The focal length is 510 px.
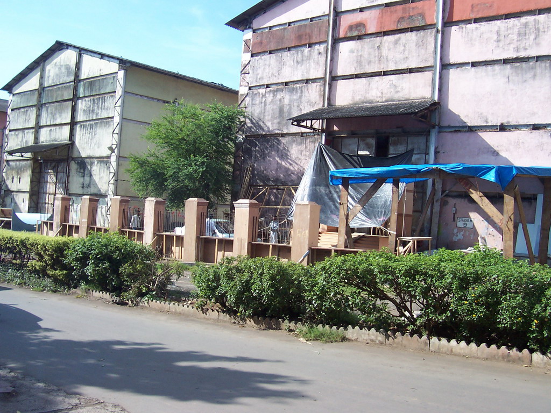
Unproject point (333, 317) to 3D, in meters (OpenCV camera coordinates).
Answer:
(0.95, 1.81, 8.45)

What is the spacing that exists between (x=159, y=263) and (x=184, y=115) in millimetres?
15266

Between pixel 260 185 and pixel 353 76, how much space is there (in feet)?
22.1

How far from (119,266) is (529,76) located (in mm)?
15376

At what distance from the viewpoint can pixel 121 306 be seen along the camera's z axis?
11078 mm

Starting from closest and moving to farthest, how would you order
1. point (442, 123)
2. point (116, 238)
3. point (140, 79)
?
point (116, 238) < point (442, 123) < point (140, 79)

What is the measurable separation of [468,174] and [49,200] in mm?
30225

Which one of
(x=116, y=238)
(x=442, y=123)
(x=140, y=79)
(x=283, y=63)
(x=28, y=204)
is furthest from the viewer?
(x=28, y=204)

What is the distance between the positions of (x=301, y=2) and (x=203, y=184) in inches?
381

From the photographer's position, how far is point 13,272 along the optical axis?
13977 millimetres

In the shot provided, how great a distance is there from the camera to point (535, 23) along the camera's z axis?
18.3m

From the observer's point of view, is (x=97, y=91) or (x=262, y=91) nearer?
(x=262, y=91)

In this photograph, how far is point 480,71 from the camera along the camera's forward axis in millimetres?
19234

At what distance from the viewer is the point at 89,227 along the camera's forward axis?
22891mm

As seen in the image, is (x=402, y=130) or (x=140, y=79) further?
(x=140, y=79)

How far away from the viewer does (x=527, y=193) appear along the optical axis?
18250 mm

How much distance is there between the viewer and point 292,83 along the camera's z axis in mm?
23859

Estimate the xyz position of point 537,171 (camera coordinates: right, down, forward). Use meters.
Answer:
(6.61, -0.89, 12.99)

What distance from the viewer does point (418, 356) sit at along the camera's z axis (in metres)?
7.13

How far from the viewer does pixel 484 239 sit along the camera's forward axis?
18984 mm

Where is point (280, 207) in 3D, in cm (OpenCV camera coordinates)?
(23, 6, 2362)

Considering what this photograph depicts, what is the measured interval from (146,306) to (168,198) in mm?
15143

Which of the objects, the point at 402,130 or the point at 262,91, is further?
the point at 262,91
